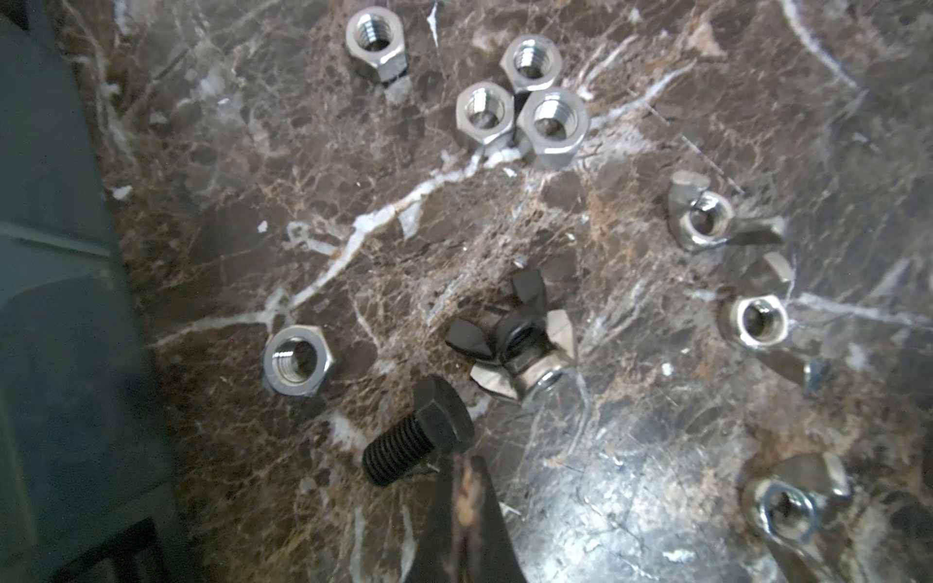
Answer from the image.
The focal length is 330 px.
1. How close are the fingertips to the silver nut at (x=374, y=27), distance-wise? In millimeters, please.
About 152 millimeters
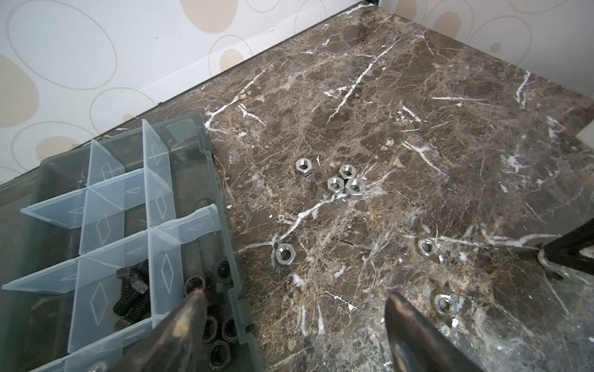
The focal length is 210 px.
2. How close are the fingertips to the stray nut at (x=335, y=182), distance-wise? In millimeters, please.
About 196 millimeters
